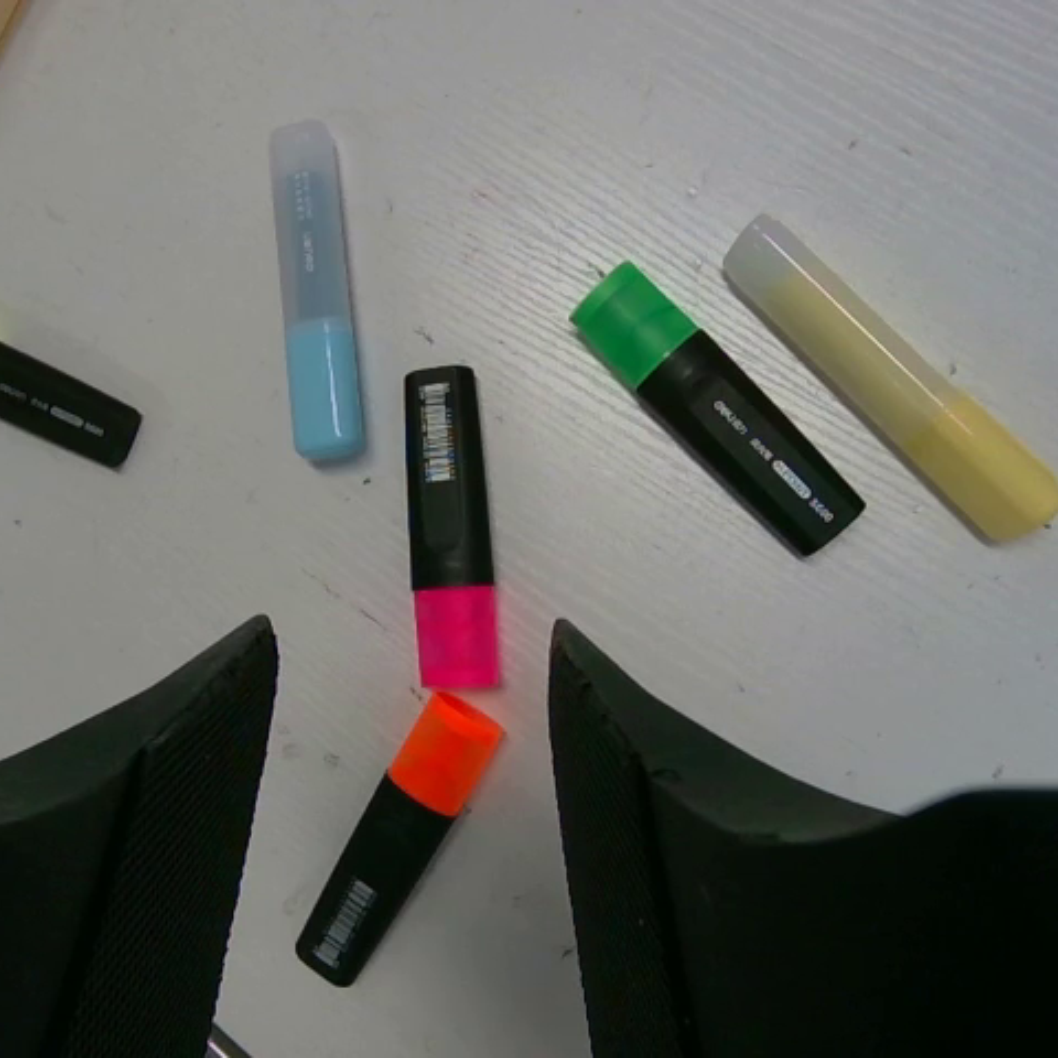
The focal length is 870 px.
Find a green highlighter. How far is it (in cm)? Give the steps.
Position in the image: (653, 347)
Edge pixels: (594, 289), (837, 532)
Span in pixels = √((837 - 594)² + (532 - 289)²) = 344 px
Real span ≈ 10.4 cm
Distance = focal length · real span / span in pixels = 870 · 10.4 / 344 = 26.3 cm
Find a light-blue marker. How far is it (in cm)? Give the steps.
Position in the image: (325, 402)
Edge pixels: (299, 125), (331, 458)
Span in pixels = √((331 - 299)² + (458 - 125)²) = 335 px
Real span ≈ 12.1 cm
Distance = focal length · real span / span in pixels = 870 · 12.1 / 335 = 31.4 cm
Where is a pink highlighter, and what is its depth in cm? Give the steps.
Position in the image: (448, 501)
Edge pixels: (436, 369), (461, 686)
Span in pixels = √((461 - 436)² + (686 - 369)²) = 318 px
Real span ≈ 10.4 cm
Distance = focal length · real span / span in pixels = 870 · 10.4 / 318 = 28.5 cm
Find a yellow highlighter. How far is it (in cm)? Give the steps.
Position in the image: (962, 450)
Edge pixels: (737, 238), (1041, 526)
Span in pixels = √((1041 - 737)² + (526 - 238)²) = 419 px
Real span ≈ 11.9 cm
Distance = focal length · real span / span in pixels = 870 · 11.9 / 419 = 24.7 cm
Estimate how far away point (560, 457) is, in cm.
28.6
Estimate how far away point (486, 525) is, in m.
0.282
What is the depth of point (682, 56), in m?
0.279
